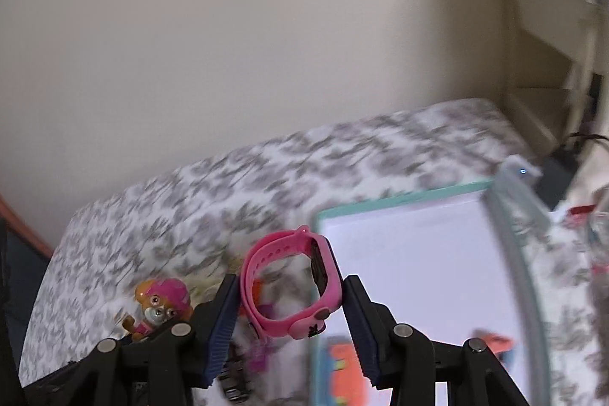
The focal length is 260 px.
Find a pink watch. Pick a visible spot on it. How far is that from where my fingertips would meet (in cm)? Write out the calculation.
Where the fingertips would meet: at (291, 283), depth ≈ 12.9 cm
Pink watch: at (280, 245), depth ≈ 13.6 cm
Forward = object depth − fingertip depth = 13.6 − 12.9 = 0.7 cm
Right of the fingertips ≈ -0.6 cm
Down from the fingertips ≈ -1.9 cm
Straight-line distance = √(forward² + right² + down²) = √(0.7² + (-0.6)² + (-1.9)²) = 2.1 cm
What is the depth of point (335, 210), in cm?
30.8
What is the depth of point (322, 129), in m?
0.462
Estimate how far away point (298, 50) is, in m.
0.383
